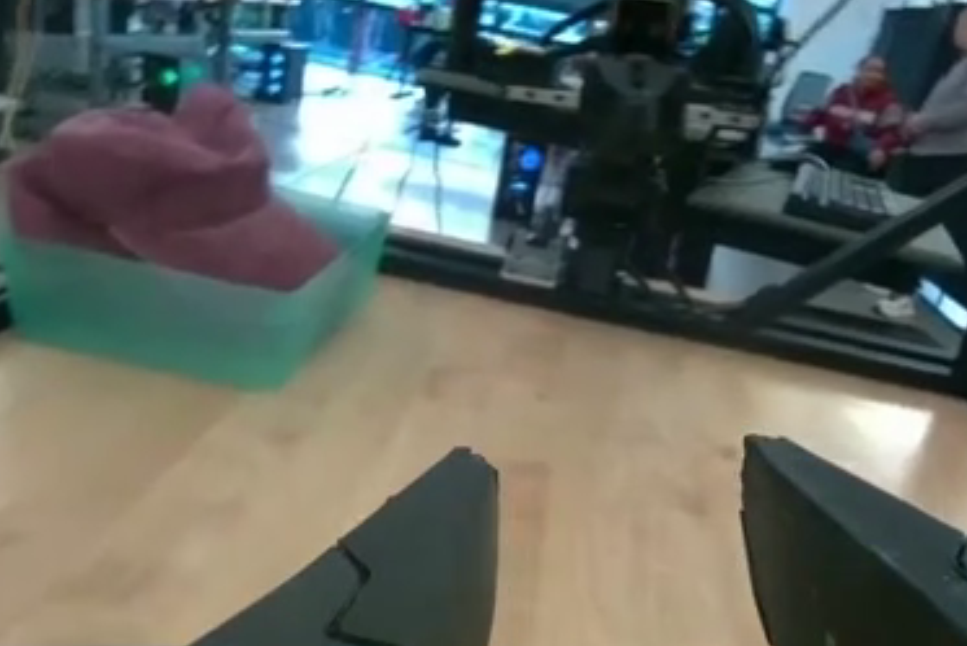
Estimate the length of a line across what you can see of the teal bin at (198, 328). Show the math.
Actual size ≈ 23.9 cm
Opposite edges: (20, 332), (373, 275)
Size in the image = sqrt((373 - 20)^2 + (332 - 275)^2) = 358 px
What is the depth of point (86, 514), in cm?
36.6
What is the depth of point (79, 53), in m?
4.35
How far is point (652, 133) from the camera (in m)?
0.55
